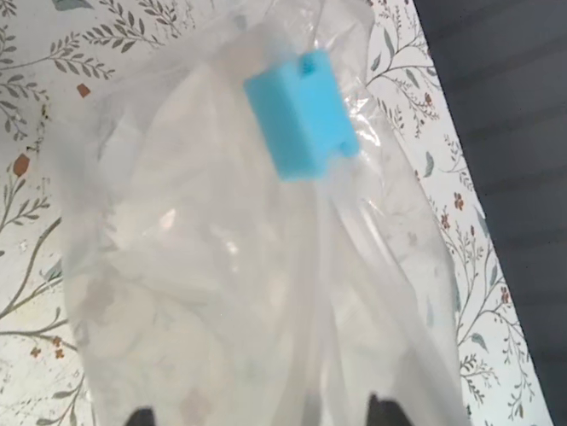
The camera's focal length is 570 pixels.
[INFO] pixel x=511, y=48 camera distance: 58cm
[INFO] pixel x=535, y=308–pixel x=184, y=38 distance: 47cm
[INFO] pixel x=535, y=308 to pixel x=74, y=101 depth separation: 35cm
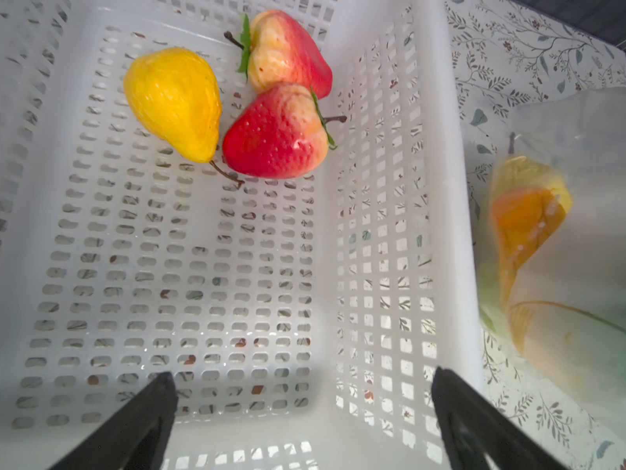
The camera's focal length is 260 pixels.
[INFO] pixel x=138, y=206 camera distance: 18cm
[INFO] pixel x=460, y=347–pixel x=0, y=349 distance: 24cm
[INFO] pixel x=187, y=26 to pixel x=42, y=19 depth separation: 5cm
